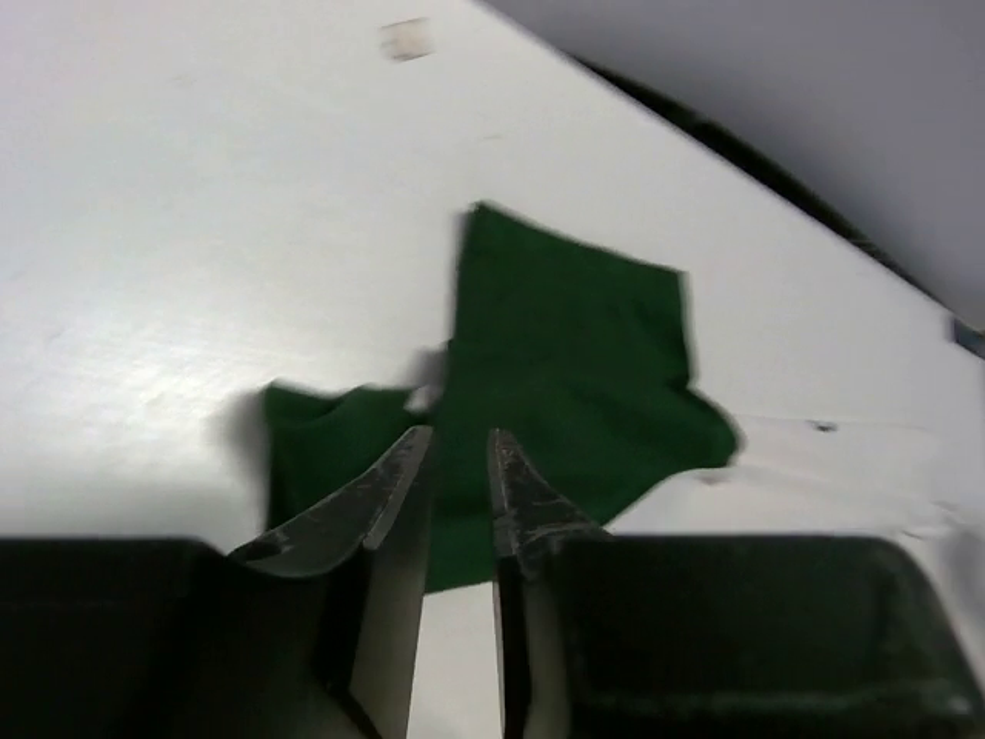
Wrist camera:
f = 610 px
Question: Is the green t-shirt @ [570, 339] right of the gripper or left of it?
Answer: Right

Question: From the tips of the fingers, how far forward along the approach axis is the green t-shirt? A rough figure will do. Say it as you would aloud.
Answer: Sixteen centimetres

